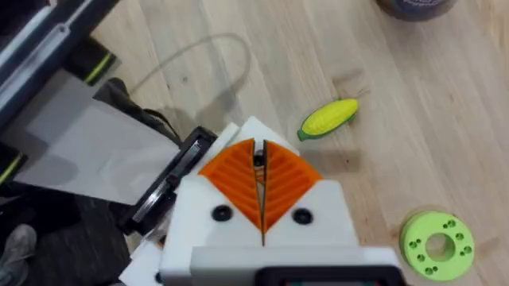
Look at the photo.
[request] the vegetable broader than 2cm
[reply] yes
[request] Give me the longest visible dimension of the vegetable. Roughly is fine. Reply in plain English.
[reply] My estimate is 9cm.
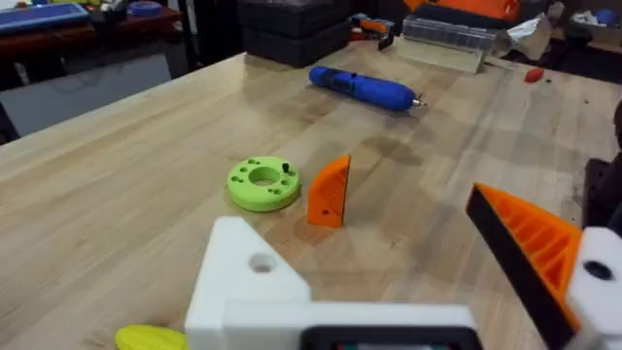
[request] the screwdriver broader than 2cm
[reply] yes
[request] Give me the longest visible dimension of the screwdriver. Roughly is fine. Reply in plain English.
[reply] My estimate is 22cm.
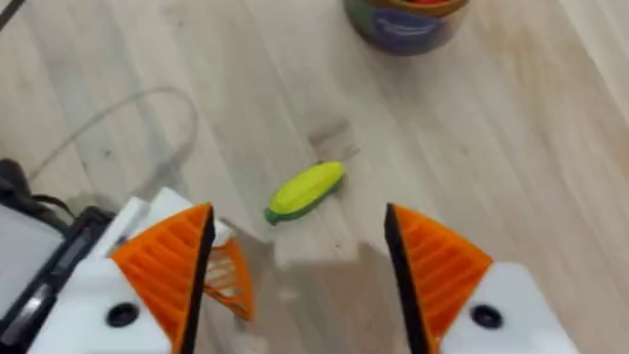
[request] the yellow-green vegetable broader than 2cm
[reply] yes
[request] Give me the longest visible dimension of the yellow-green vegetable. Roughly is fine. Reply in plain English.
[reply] My estimate is 10cm.
